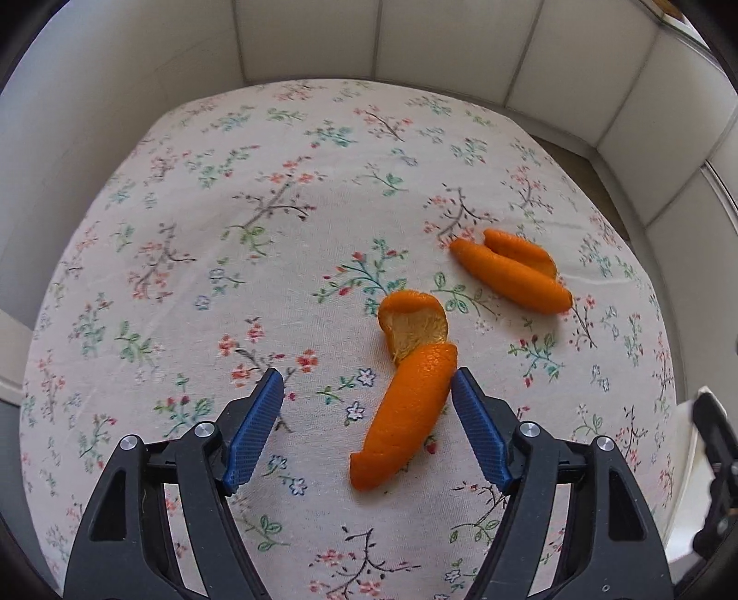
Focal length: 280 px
Checking the point at (x=331, y=58) against the point at (x=439, y=369), the one with less depth is the point at (x=439, y=369).
The depth at the point at (x=169, y=229) is 15.7 centimeters.
Looking at the point at (x=484, y=357) and the point at (x=398, y=243), the camera sits closer to the point at (x=484, y=357).
Looking through the camera, the point at (x=316, y=260) is about 15.9 centimeters away.
The point at (x=536, y=279) lies at roughly 14.5 centimeters from the camera.
The direct distance between the point at (x=484, y=357) and the point at (x=331, y=58) works out to 84.7 centimeters.
